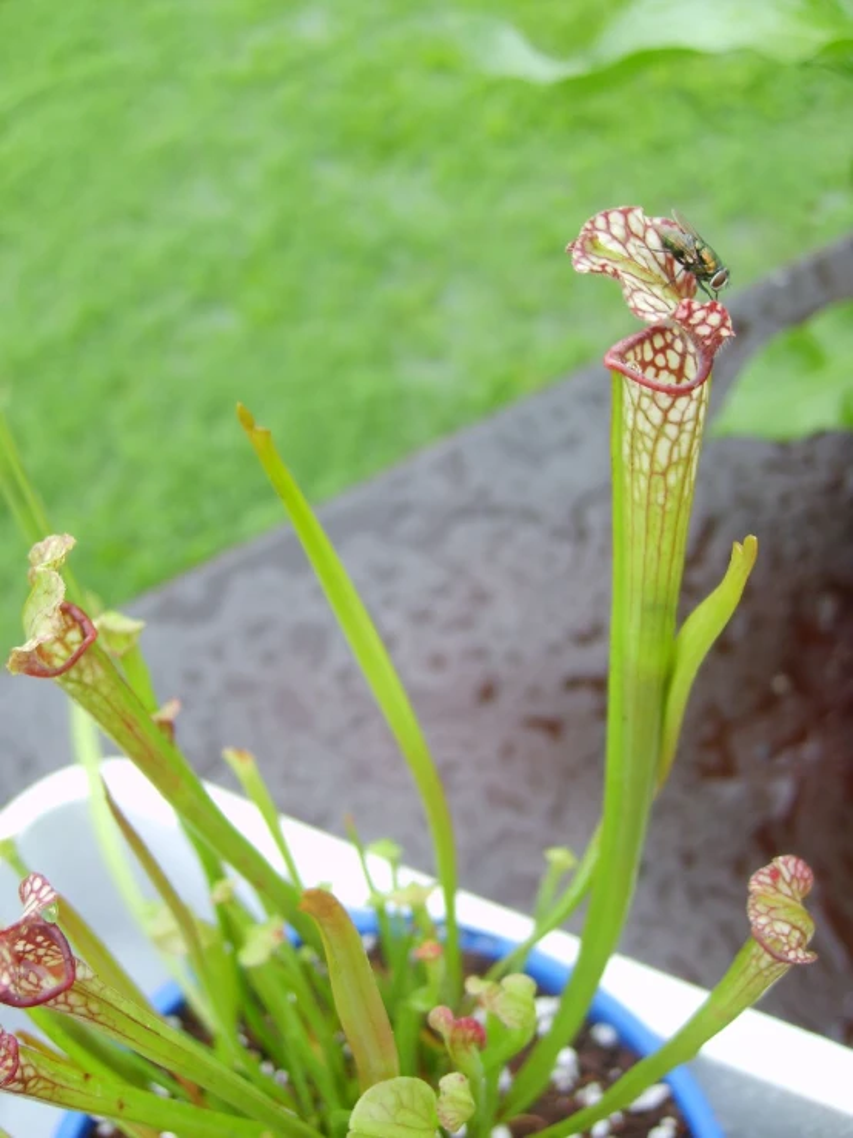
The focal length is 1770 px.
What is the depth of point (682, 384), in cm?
16.2
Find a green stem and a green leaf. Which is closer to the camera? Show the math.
Green stem: pixel (633, 676), depth ≈ 17.7 cm
Green leaf: pixel (371, 672), depth ≈ 20.1 cm
Depths: 17.7 < 20.1
Closer: green stem
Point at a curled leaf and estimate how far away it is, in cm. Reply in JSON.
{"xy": [354, 990], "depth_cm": 17.5}
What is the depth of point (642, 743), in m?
0.18
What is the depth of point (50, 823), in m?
0.26
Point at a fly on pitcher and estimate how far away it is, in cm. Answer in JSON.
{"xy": [693, 254], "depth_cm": 17.5}
